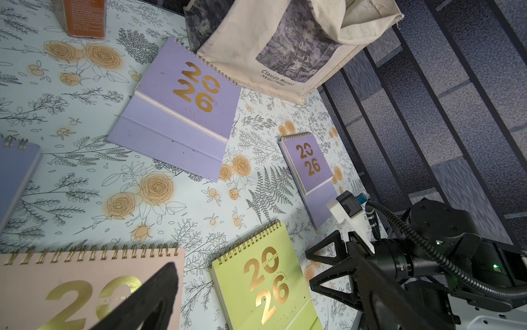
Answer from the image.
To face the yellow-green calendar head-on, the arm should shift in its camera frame down.
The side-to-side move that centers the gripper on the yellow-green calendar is 0.8cm to the left.
